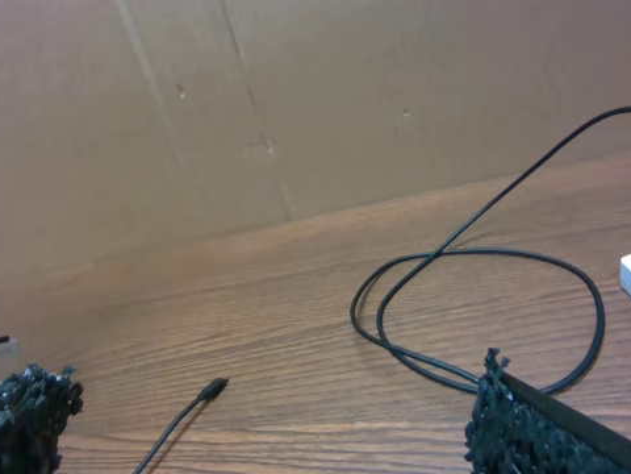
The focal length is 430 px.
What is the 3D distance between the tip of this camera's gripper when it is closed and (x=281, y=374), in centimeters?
28.8

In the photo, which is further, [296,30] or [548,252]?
[296,30]

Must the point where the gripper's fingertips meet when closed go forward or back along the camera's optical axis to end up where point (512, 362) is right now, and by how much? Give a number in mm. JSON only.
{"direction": "forward", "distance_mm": 227}

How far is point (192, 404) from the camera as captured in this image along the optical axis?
35.7 centimetres

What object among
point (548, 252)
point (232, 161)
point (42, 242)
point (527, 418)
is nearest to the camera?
point (527, 418)

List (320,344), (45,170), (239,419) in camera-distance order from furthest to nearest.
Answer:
(45,170) > (320,344) > (239,419)

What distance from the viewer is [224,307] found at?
490 millimetres

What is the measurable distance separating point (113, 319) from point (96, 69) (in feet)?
1.19

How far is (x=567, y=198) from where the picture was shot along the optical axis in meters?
0.50

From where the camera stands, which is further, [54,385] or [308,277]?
[308,277]

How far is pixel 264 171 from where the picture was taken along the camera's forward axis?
636mm

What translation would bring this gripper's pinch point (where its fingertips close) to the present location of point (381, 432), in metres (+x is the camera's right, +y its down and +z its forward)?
(0.054, 0.098, 0.201)

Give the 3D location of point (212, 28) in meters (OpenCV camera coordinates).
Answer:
(-0.137, -0.277, 0.553)

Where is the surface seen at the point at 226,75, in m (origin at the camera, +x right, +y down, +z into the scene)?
(-0.123, -0.222, 0.578)

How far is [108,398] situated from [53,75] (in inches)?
19.28

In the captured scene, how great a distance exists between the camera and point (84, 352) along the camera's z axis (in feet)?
1.58

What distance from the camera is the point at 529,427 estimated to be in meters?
0.08

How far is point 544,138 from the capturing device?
0.57m

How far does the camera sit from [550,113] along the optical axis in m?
0.56

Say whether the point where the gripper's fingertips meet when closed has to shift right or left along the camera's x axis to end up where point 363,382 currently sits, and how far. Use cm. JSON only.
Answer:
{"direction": "right", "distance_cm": 4.6}

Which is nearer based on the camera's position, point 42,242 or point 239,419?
point 239,419

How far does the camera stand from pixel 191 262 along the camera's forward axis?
624 mm

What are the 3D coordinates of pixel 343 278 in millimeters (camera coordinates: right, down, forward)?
(30, 46, 479)

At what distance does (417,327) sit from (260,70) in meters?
0.39

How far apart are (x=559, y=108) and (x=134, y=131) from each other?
1.909 feet

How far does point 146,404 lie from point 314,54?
0.46 meters

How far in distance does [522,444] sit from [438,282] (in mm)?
352
